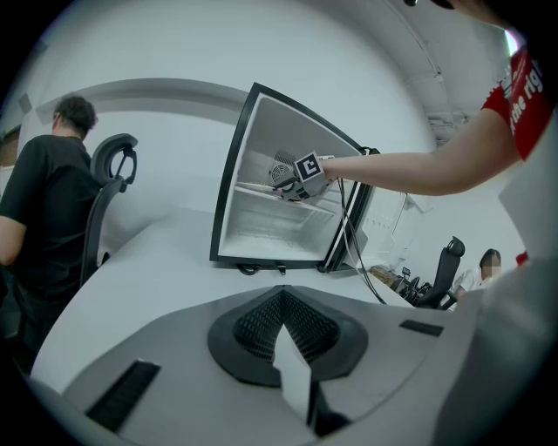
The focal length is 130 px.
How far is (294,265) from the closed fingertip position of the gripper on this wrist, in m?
0.352

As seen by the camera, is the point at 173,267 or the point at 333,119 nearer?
the point at 173,267

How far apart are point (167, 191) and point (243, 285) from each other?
2.507 feet

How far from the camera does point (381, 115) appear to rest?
84.1cm

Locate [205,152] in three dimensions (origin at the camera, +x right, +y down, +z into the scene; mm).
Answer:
(-447, -405, 665)

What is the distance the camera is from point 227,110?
2.035 feet

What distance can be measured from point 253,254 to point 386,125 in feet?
5.213

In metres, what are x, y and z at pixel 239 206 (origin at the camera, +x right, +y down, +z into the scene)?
(-0.166, -0.057, 0.509)

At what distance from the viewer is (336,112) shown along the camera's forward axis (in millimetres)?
718

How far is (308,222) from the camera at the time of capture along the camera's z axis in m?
0.599

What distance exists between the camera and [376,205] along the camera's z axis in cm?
44.8

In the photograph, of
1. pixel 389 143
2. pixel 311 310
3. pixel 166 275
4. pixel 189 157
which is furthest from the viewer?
pixel 389 143

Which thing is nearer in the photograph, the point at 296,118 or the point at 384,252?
the point at 296,118

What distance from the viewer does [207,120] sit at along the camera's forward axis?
60.4 cm

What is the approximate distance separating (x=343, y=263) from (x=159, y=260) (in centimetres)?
62.2

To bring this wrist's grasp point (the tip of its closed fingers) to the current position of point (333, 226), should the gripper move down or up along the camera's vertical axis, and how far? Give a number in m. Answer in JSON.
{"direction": "up", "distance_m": 0.032}

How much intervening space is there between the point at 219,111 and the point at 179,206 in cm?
63.7

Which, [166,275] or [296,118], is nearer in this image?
[166,275]

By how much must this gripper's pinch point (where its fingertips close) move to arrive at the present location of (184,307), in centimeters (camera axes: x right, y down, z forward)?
(-20.9, 12.6, 9.9)

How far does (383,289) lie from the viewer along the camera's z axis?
1.450 ft

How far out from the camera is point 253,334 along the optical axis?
66 millimetres

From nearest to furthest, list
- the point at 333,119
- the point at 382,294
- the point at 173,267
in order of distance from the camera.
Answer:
1. the point at 173,267
2. the point at 382,294
3. the point at 333,119

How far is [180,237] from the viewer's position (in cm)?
43.2

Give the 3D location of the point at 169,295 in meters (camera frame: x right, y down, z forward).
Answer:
(-0.245, 0.164, 0.215)

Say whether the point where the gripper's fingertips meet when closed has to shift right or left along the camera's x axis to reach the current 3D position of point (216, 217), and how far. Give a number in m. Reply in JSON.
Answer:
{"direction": "left", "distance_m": 0.160}

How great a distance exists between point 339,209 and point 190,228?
0.622 metres

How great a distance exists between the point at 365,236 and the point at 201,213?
83.0cm
